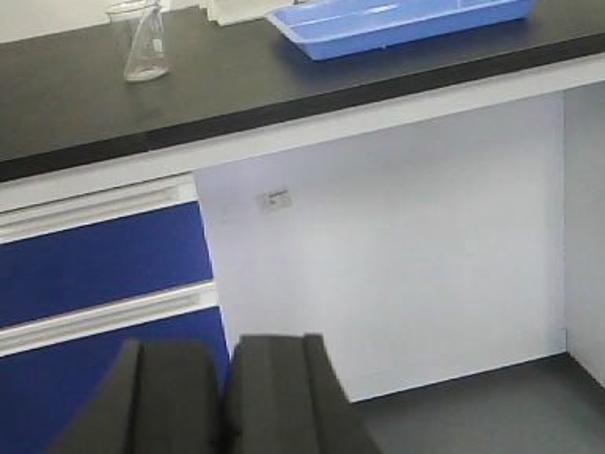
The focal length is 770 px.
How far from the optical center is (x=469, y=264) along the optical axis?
57.36 inches

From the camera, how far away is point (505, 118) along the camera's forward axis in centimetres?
135.6

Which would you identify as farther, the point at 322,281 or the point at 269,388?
the point at 322,281

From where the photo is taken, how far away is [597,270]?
1396mm

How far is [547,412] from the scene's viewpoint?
4.811 ft

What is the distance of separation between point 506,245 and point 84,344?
0.83 metres

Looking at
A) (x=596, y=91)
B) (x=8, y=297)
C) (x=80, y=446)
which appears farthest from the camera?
(x=596, y=91)

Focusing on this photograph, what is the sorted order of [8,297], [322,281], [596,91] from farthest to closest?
[322,281] → [596,91] → [8,297]

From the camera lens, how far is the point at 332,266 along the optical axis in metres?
1.39

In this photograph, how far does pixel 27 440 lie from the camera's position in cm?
97.3

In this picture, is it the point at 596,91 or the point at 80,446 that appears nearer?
the point at 80,446

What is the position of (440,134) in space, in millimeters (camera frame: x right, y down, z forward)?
(234, -157, 1342)

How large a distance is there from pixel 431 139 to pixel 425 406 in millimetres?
513

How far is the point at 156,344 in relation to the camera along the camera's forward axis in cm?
11.0

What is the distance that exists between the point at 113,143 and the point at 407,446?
2.780 feet

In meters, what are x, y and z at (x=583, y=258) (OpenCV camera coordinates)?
(0.491, 0.054, 1.432)

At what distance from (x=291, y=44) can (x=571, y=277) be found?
730mm

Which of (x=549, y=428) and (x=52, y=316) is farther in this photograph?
(x=549, y=428)

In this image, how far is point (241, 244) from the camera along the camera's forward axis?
1.33 meters

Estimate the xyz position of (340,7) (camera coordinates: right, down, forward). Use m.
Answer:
(0.058, -0.333, 1.175)

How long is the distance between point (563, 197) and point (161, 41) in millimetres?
794

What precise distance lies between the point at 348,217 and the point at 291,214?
0.333 feet

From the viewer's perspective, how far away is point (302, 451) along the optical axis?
8.8 centimetres
